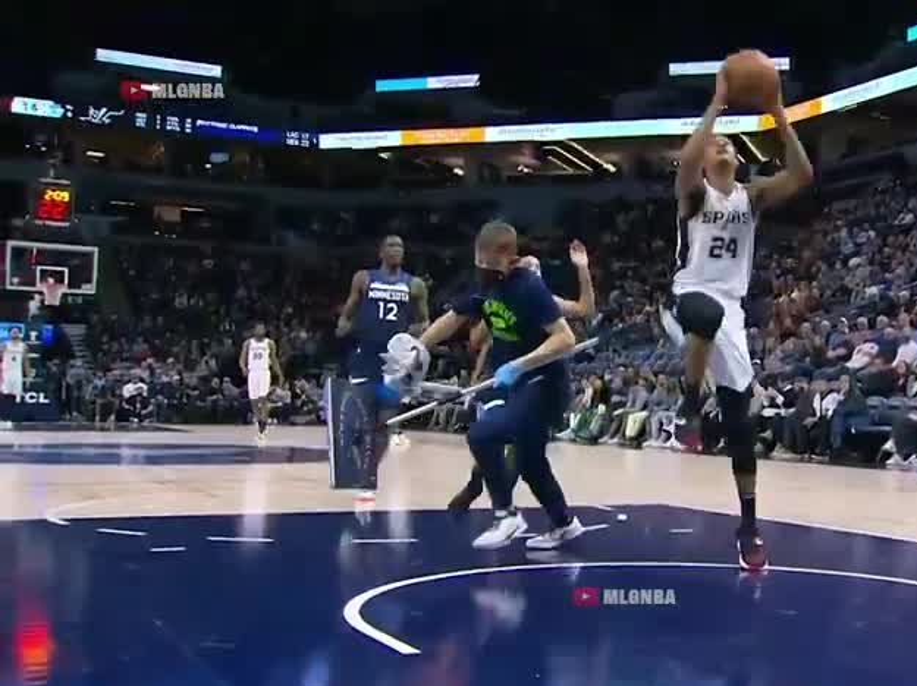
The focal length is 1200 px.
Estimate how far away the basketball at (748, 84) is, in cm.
428.5
